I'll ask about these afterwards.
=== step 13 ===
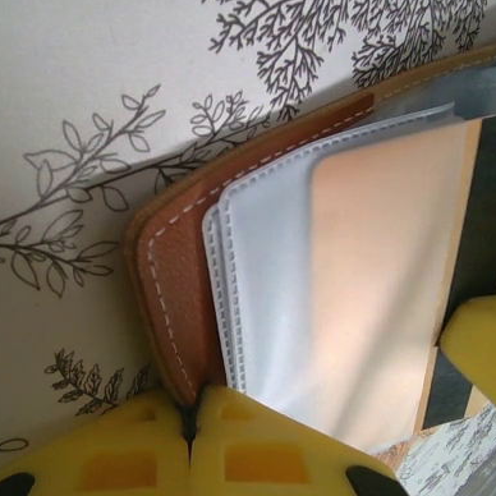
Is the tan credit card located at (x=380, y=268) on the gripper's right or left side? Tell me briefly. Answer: Going by the photo, right.
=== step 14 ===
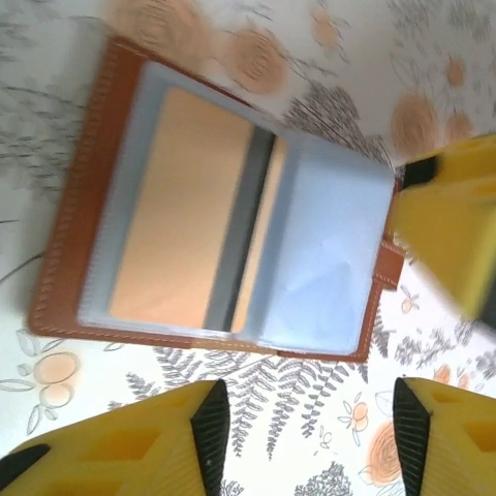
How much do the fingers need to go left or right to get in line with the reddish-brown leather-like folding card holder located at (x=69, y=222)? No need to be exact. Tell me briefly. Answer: Close to 8 cm left.
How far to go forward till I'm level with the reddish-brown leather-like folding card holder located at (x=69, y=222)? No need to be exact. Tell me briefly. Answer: 5 cm along the approach axis.
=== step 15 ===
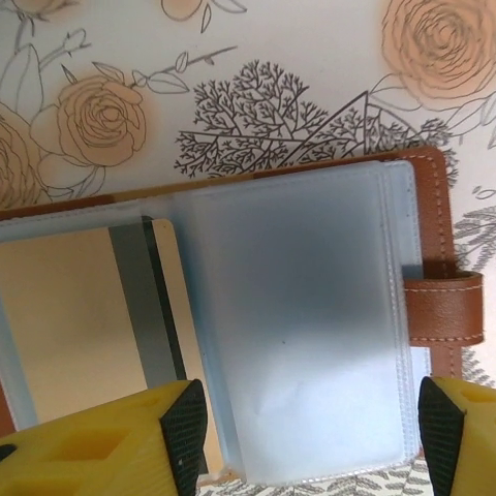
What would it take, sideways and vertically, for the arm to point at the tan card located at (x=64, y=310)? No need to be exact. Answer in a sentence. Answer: Move the gripper 7 cm left and 0 cm up.
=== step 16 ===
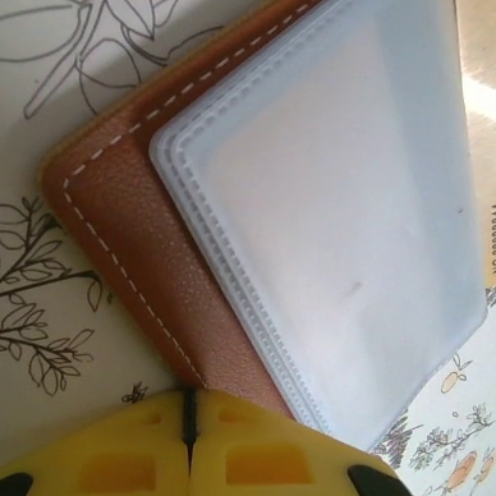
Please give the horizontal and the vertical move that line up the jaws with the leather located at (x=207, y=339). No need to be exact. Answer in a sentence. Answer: 0 cm right and 2 cm up should do it.
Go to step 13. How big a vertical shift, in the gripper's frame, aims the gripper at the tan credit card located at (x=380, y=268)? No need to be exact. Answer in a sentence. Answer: You need 2 cm up.
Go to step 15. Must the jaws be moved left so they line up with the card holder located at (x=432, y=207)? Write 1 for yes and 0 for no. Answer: 0
